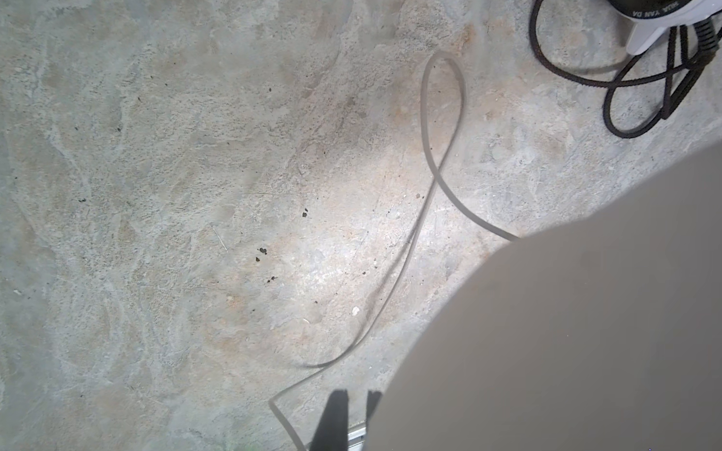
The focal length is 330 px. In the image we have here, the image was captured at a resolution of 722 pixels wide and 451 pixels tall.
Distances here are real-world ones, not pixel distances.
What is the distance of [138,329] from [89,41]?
208mm

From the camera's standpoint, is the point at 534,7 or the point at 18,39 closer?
the point at 18,39

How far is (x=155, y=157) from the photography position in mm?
238

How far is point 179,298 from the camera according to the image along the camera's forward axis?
274 millimetres

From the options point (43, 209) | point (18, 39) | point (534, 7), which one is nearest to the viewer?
point (18, 39)

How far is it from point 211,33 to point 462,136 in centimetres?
20.6

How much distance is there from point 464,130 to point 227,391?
12.32 inches

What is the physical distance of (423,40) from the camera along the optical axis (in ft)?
0.818

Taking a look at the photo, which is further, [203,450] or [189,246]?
[203,450]

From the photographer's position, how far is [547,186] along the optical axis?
311 mm

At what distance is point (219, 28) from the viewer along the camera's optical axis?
0.725 ft

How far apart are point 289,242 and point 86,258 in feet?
0.508

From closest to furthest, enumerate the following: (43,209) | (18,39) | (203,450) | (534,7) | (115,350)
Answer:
(18,39), (43,209), (534,7), (115,350), (203,450)

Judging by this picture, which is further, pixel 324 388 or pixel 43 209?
pixel 324 388

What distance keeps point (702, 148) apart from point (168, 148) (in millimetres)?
495

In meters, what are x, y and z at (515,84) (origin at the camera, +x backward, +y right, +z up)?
(-0.275, 0.129, 0.111)

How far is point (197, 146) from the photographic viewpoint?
241mm

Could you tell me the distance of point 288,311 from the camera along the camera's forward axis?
0.298 m

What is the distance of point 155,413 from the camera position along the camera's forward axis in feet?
0.997

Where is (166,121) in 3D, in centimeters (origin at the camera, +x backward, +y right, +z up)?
(-23.2, -14.1, 7.1)

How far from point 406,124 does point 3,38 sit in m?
0.275

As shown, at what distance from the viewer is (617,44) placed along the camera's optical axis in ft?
0.922

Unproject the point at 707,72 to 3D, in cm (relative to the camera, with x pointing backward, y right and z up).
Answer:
(-30.6, 32.0, 13.3)
